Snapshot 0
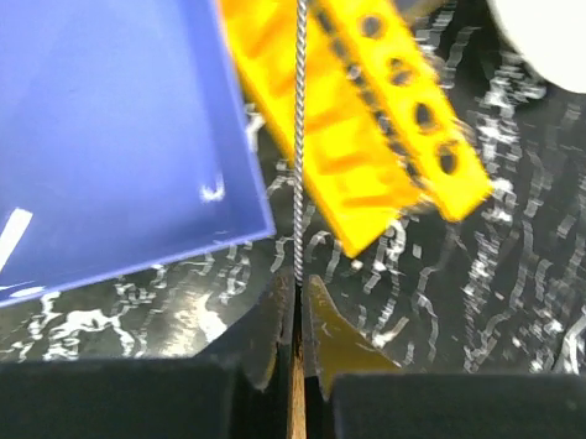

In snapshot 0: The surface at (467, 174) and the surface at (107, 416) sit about 31cm from each other.
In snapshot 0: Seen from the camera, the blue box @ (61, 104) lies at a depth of 30cm.
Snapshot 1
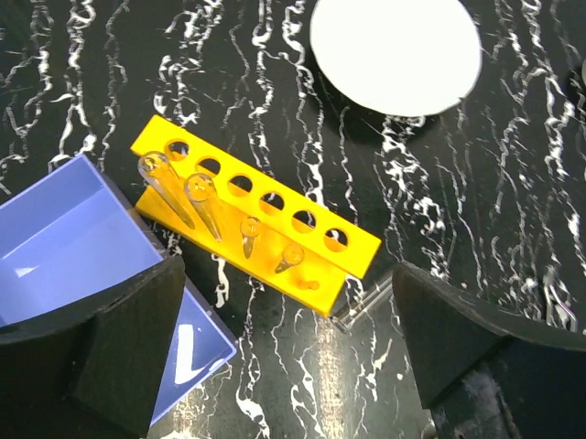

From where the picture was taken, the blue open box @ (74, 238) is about 37cm away.
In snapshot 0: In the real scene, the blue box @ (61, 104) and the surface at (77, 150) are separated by 3cm, point to point.
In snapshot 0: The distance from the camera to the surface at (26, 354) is 29cm.
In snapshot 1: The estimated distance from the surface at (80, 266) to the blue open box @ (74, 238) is 3cm.
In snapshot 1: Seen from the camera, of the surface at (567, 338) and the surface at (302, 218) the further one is the surface at (302, 218).
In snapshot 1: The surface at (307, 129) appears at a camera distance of 43cm.
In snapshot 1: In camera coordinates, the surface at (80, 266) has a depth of 36cm.
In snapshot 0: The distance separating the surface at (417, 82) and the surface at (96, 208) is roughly 22cm.
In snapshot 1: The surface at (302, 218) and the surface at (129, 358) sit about 31cm from each other.
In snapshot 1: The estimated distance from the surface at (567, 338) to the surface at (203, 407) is 35cm.
